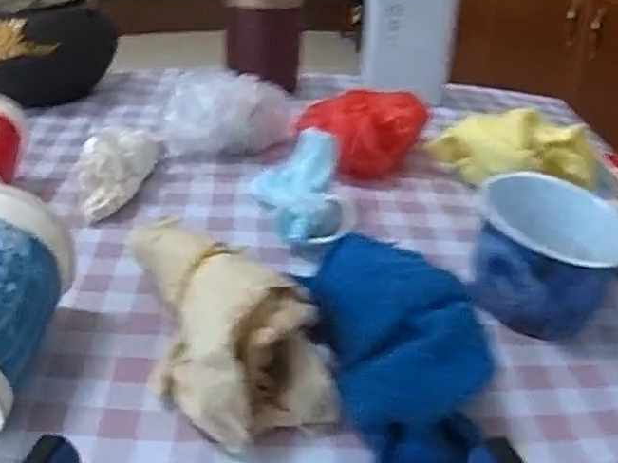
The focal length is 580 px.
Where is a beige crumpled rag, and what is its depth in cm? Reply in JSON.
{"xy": [238, 341], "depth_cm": 19.1}
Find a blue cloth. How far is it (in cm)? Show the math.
Position in the image: (402, 351)
Endpoints: (338, 393), (488, 340)
Apparent span = √((488 - 338)² + (393 - 340)²) = 159 px
Real span ≈ 5.5 cm
Depth = focal length × real span / apparent span = 580 × 5.5 / 159 = 20.1 cm
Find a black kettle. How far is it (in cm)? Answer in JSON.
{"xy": [43, 50], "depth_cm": 42.1}
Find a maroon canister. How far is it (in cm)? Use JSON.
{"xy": [264, 37], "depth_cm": 46.6}
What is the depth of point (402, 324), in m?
0.193
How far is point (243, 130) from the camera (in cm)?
37.8
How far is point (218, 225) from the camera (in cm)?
32.4
